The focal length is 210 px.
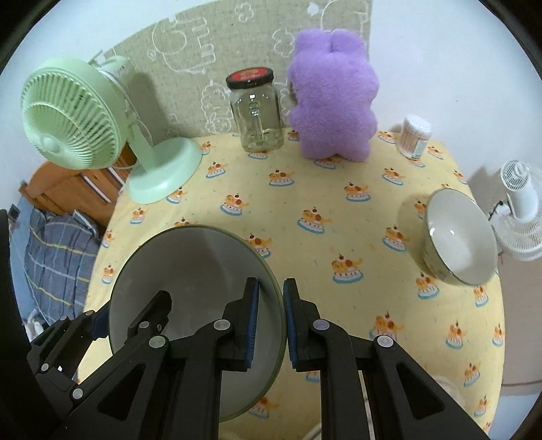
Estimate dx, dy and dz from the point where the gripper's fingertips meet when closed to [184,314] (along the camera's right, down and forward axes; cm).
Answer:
(-6.9, 2.9, 1.8)

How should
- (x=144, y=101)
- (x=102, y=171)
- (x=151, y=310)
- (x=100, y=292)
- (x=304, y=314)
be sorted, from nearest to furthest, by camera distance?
(x=304, y=314) → (x=151, y=310) → (x=100, y=292) → (x=144, y=101) → (x=102, y=171)

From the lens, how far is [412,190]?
272mm

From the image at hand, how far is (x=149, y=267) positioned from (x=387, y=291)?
0.245 metres

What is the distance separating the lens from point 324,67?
214 millimetres

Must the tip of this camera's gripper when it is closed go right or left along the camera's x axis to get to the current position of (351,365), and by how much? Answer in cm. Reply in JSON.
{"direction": "right", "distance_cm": 2.6}

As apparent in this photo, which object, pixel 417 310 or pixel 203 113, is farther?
pixel 203 113

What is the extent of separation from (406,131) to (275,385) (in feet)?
1.391

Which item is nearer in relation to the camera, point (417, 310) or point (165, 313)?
point (165, 313)

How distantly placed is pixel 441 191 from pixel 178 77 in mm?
461

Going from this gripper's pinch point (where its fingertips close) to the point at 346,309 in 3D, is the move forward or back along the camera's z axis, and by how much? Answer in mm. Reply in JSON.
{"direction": "forward", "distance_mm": 81}

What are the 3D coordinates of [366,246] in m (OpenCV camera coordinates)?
(0.121, 0.018, 0.242)

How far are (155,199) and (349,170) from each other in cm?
33.1

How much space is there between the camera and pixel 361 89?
0.718 ft

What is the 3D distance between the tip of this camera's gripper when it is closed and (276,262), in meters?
0.120

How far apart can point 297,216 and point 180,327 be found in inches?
7.70

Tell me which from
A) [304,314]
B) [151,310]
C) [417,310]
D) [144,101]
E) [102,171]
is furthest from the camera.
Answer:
[102,171]

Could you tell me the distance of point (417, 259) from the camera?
0.222 meters

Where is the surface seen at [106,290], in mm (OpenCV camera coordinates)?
(-268, 96, 255)

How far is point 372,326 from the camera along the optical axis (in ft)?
0.642

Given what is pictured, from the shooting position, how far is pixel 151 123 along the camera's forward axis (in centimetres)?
37.3

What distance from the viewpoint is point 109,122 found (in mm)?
164

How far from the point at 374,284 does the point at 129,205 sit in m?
0.428

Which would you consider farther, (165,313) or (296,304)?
(165,313)

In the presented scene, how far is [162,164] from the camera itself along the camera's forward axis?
13.63 inches

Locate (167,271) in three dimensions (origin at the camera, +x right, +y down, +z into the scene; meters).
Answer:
(-0.076, 0.030, 0.142)

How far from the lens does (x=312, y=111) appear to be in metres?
0.261
